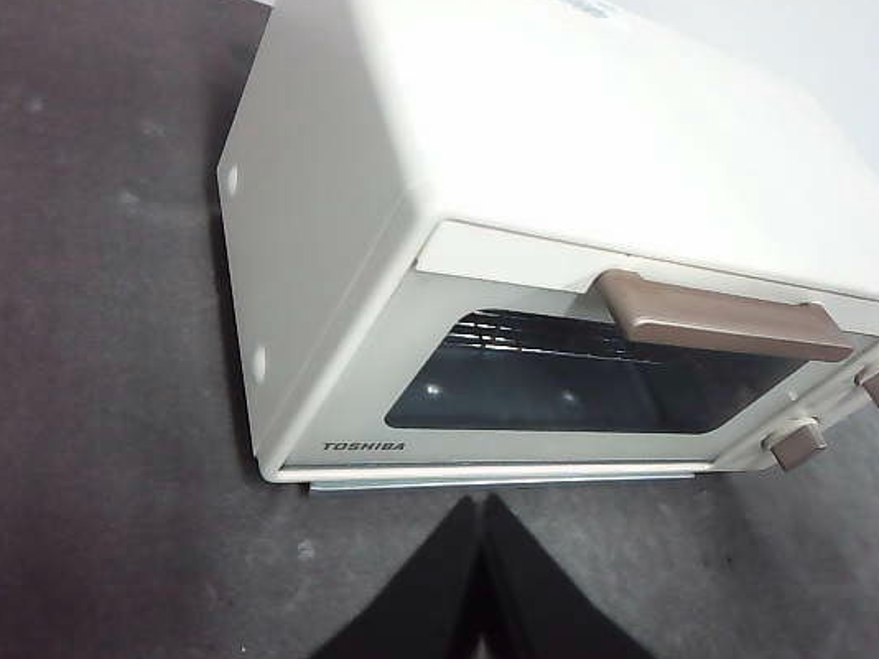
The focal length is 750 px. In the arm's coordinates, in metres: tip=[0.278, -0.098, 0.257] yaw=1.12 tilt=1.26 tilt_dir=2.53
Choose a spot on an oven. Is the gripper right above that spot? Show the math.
Oven: pixel (568, 185)
Where the gripper would land: below the picture
Error right in the picture ≈ 0.042 m
Error up in the picture ≈ 0.167 m
Picture right, in the arm's axes = (cos(yaw), sin(yaw)) = (cos(1.12), sin(1.12)) = (0.436, 0.900)
Picture up, in the arm's axes = (-sin(yaw), cos(yaw)) = (-0.900, 0.436)
Move = error right · picture right + error up · picture up = 0.042 · (0.436, 0.900) + 0.167 · (-0.900, 0.436) = (-0.132, 0.111) m
Goal = tip + move = (0.278, -0.098) + (-0.132, 0.111) = (0.146, 0.013) m
Distance to move = √((-0.132)² + 0.111²) = 0.172 m
Lined up (within 0.02 m)? 0.172 ≥ 0.02, so no
